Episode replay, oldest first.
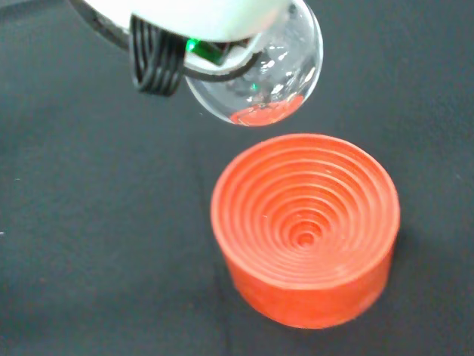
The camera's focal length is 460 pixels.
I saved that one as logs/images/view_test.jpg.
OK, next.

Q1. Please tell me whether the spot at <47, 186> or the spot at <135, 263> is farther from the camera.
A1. The spot at <47, 186>

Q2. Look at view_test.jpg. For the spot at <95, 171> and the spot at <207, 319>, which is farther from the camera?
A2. The spot at <95, 171>

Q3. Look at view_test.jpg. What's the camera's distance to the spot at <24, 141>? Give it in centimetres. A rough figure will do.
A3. Roughly 37 cm

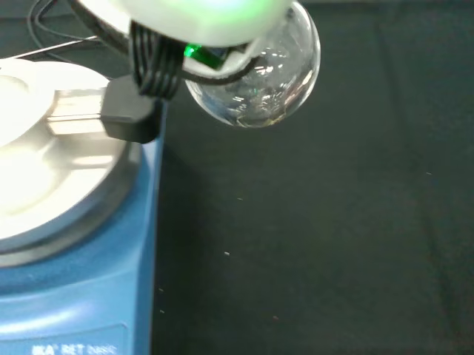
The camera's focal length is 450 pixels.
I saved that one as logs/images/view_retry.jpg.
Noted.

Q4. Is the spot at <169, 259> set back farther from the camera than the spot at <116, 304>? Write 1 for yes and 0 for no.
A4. 1

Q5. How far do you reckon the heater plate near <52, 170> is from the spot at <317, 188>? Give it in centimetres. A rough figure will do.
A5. Roughly 19 cm

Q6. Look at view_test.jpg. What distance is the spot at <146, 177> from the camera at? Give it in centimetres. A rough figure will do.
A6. Roughly 33 cm

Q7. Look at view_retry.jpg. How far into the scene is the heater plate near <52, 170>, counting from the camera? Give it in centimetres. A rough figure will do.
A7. Roughly 26 cm

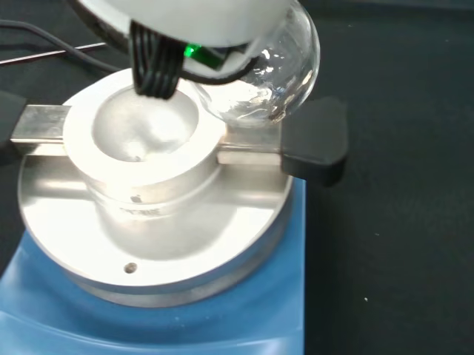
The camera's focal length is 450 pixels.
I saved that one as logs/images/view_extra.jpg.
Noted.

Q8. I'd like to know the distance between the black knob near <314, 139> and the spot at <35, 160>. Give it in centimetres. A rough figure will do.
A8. Roughly 15 cm

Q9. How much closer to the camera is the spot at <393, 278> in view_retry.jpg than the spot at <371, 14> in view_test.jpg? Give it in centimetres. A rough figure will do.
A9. 11 cm

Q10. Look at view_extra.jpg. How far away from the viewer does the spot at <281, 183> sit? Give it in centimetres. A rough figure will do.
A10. Roughly 23 cm

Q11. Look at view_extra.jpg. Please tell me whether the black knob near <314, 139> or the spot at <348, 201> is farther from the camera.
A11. The spot at <348, 201>

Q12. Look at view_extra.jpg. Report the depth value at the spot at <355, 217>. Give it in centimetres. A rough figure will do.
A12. Roughly 32 cm

